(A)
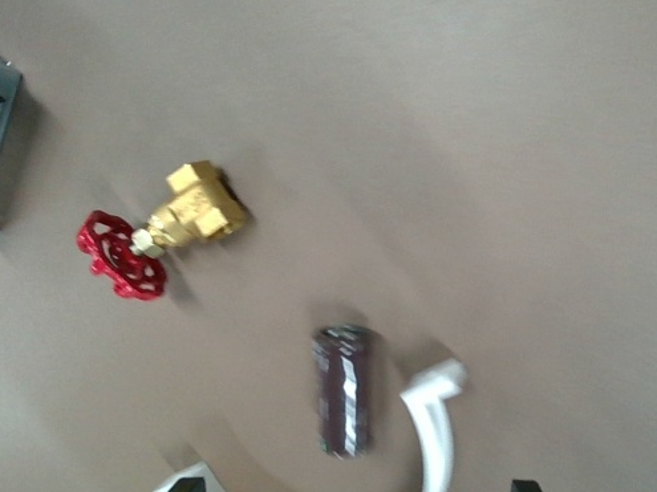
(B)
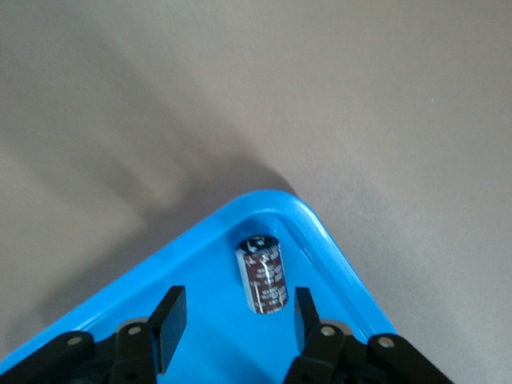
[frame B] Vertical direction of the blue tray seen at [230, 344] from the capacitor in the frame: down
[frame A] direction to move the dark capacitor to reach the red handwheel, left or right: left
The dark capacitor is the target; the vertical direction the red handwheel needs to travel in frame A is down.
